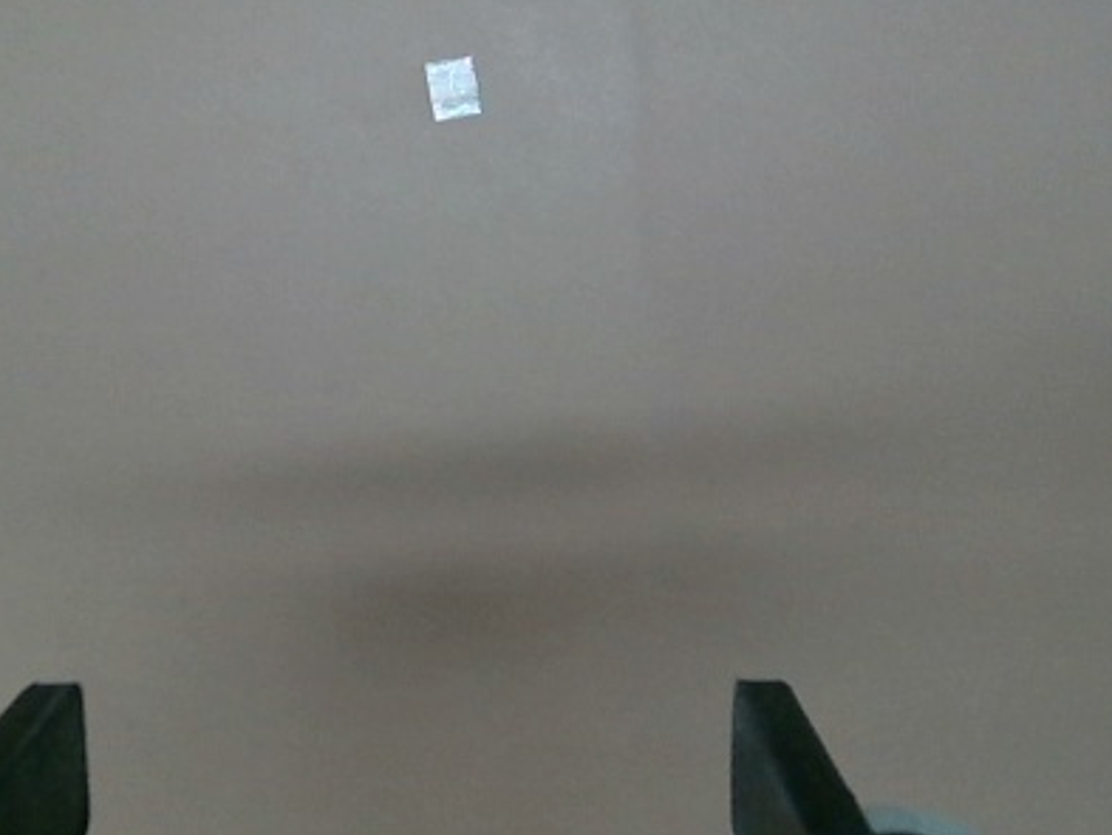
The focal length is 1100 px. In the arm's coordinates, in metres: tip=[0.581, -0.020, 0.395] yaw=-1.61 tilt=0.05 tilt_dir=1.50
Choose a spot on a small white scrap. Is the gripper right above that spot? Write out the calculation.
Small white scrap: pixel (454, 89)
Going straight down, the gripper lands at: (497, 346)
Offset right in the picture ~ -0.020 m
Offset up in the picture ~ 0.131 m
Picture right, in the arm's axes = (cos(yaw), sin(yaw)) = (cos(-1.61), sin(-1.61)) = (-0.039, -0.999)
Picture up, in the arm's axes = (-sin(yaw), cos(yaw)) = (0.999, -0.039)
Move = offset right * picture right + offset up * picture up = -0.020 * (-0.039, -0.999) + 0.131 * (0.999, -0.039) = (0.132, 0.015) m
Target = tip + move = (0.581, -0.020) + (0.132, 0.015) = (0.713, -0.005) m
Length of the move = sqrt(0.132**2 + 0.015**2) = 0.133 m
Lined up (within 0.02 m)? 0.133 >= 0.02, so no
